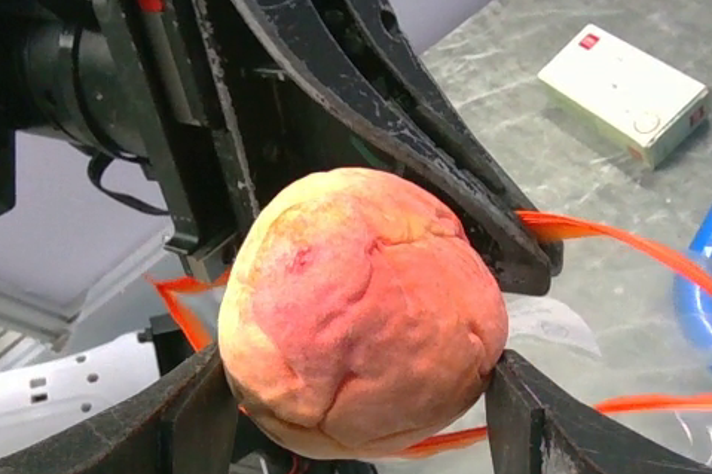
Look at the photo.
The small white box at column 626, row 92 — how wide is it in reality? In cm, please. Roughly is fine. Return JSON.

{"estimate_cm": 6}

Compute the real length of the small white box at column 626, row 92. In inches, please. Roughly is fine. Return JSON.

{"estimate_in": 5}

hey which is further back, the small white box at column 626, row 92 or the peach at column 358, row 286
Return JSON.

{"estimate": "small white box"}

